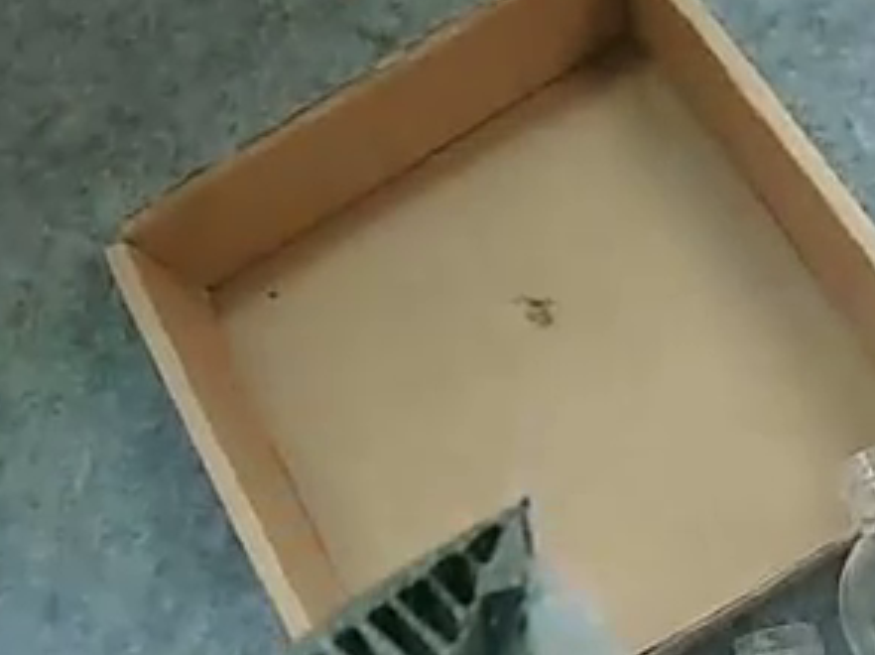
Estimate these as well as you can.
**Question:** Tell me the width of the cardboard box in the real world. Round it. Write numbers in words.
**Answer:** fifteen centimetres

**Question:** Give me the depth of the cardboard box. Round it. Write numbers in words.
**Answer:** thirty-three centimetres

